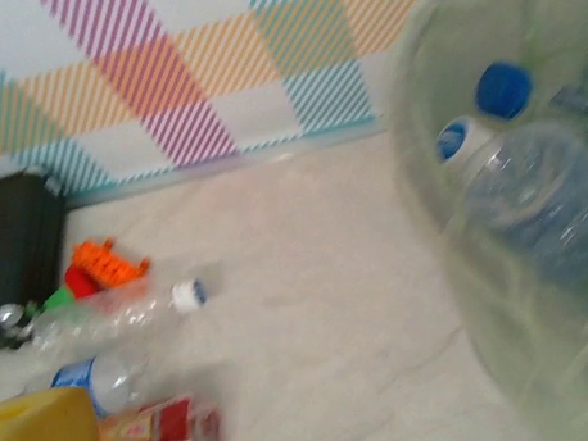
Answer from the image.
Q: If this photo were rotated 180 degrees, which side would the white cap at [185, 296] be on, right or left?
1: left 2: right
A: 2
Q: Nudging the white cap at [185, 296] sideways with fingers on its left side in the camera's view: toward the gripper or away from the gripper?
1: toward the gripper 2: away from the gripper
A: 1
